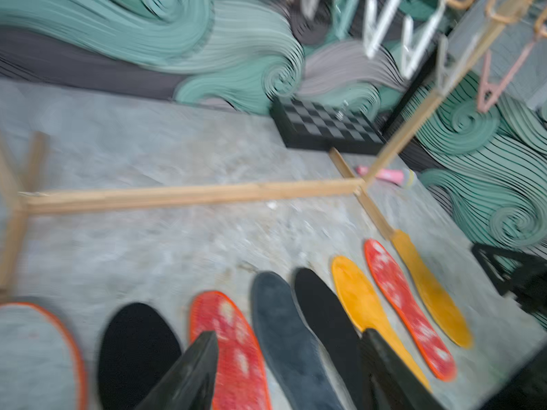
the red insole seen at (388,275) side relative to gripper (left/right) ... right
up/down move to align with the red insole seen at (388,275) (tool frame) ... 0.218 m down
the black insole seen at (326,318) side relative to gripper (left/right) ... right
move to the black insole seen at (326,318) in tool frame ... 0.060 m right, 0.207 m down, 0.177 m forward
